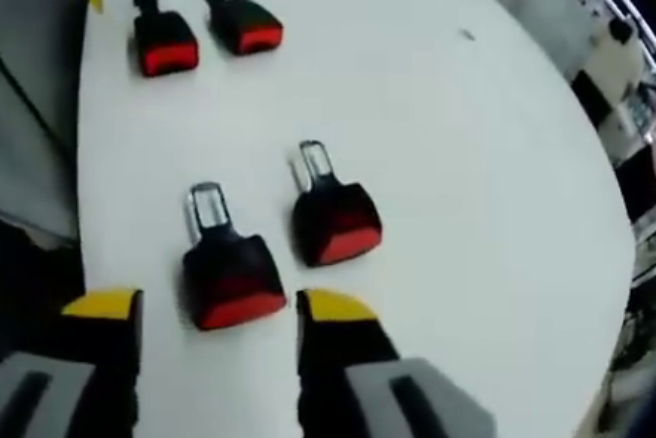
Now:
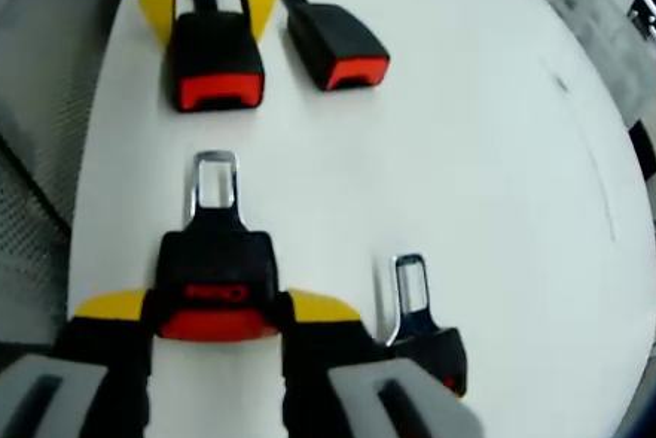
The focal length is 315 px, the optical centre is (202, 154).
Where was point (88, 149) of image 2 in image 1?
[84, 109]
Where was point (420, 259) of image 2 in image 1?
[319, 143]
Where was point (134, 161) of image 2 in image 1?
[117, 111]
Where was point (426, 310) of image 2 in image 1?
[330, 174]
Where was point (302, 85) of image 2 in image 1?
[223, 53]
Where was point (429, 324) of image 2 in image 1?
[334, 181]
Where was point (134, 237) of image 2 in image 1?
[124, 154]
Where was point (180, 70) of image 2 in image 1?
[142, 49]
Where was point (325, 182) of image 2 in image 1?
[244, 108]
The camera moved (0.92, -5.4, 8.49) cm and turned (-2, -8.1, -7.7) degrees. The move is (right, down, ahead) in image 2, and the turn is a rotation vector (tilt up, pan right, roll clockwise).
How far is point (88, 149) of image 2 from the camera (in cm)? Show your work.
Match in image 1: (84, 109)
Lens distortion: too large to triangulate
Depth ≈ 17.1 cm
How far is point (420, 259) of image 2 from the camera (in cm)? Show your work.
Match in image 1: (319, 143)
Lens distortion: too large to triangulate
Depth ≈ 12.3 cm
